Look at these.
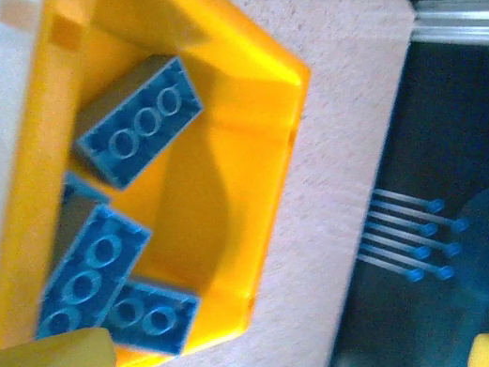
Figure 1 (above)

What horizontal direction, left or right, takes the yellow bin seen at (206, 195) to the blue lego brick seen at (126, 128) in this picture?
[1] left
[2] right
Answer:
[1] left
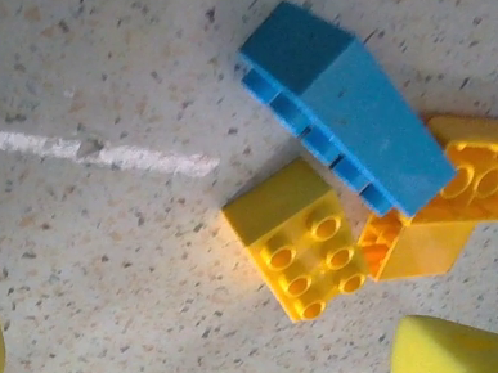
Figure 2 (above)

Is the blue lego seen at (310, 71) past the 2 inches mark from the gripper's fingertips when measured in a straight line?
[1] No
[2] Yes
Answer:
[2] Yes
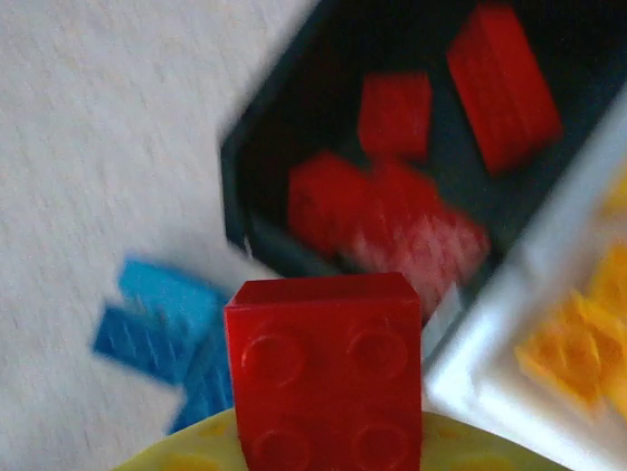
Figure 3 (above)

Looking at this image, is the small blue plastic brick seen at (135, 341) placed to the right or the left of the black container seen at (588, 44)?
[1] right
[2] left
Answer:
[2] left
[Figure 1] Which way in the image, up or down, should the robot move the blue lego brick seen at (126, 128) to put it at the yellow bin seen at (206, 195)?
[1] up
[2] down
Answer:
[2] down
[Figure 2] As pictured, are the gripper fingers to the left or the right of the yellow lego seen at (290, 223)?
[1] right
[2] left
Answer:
[2] left
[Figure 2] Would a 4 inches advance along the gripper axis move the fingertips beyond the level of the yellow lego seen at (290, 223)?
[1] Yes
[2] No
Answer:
[1] Yes
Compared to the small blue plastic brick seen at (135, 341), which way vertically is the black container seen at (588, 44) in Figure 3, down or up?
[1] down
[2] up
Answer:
[2] up
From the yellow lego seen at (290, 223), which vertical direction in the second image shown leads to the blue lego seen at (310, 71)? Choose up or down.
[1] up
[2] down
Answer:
[1] up
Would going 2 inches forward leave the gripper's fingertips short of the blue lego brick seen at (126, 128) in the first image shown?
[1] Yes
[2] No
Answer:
[1] Yes
